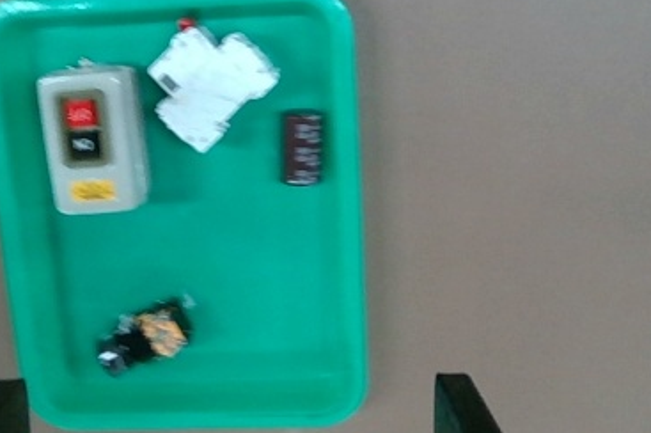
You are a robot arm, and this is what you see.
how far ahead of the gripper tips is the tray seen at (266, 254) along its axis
14.0 inches
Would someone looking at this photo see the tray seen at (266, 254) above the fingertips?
yes
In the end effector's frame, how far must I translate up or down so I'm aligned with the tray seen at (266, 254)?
down: 2.5 inches
